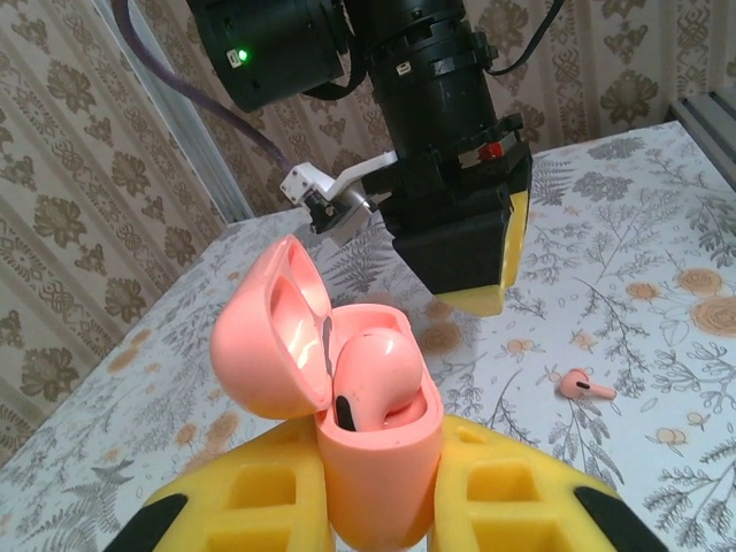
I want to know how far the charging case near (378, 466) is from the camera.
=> Looks like 0.065 metres.
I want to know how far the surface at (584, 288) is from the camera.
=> Looks like 0.370 metres.
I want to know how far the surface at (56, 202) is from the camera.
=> Looks like 0.585 metres.
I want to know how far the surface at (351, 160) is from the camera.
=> Looks like 0.761 metres.
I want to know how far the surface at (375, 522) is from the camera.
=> Looks like 0.071 metres.
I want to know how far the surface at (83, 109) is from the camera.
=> Looks like 0.635 metres.
